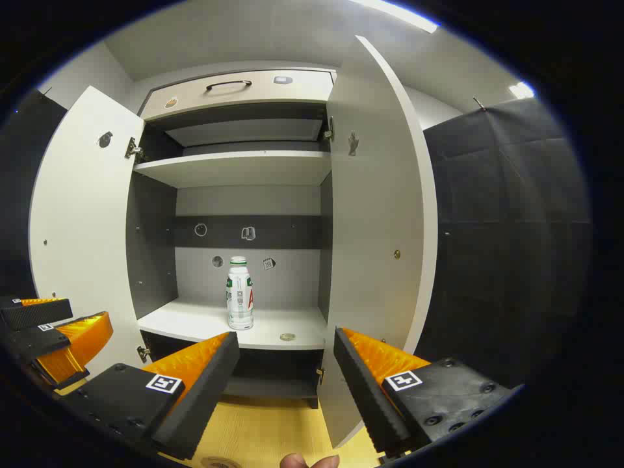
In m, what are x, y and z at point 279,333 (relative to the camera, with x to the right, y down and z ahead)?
(-0.074, 0.284, 0.465)

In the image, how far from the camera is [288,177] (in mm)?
587

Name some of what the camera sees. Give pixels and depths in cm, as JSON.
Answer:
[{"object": "small round disc", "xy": [287, 337], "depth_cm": 44.4}, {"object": "white bottle", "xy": [240, 296], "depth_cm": 45.7}]

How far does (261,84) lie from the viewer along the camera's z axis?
1.251ft

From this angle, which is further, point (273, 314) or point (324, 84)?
point (273, 314)

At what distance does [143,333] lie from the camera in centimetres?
34.0

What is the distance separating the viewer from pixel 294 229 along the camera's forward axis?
71.5cm

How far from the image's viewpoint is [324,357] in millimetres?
397

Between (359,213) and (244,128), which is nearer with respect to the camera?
(359,213)

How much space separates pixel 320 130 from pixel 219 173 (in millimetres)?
344

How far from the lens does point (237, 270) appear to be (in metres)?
0.464

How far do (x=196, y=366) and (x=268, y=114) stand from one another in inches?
23.31

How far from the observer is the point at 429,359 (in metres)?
0.820

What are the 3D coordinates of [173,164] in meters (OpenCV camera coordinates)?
(-0.311, -0.187, 0.377)

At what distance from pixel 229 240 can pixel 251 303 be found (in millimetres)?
292

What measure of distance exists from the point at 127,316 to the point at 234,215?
50.1 cm

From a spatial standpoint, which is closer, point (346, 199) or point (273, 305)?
point (346, 199)

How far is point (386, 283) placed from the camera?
7.57 inches
